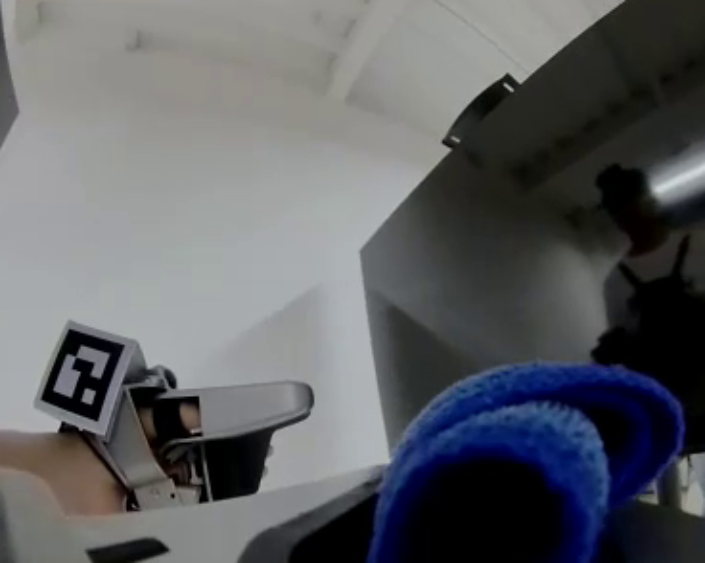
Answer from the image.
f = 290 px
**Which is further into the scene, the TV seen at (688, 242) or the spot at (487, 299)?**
spot at (487, 299)

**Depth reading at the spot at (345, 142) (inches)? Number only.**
57.7

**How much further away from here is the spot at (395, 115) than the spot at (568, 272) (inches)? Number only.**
57.0

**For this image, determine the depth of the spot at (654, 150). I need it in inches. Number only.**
9.2

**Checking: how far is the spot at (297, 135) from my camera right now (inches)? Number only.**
53.1

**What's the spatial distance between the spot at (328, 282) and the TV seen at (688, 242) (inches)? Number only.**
40.0

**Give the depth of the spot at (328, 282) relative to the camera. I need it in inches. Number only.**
43.0

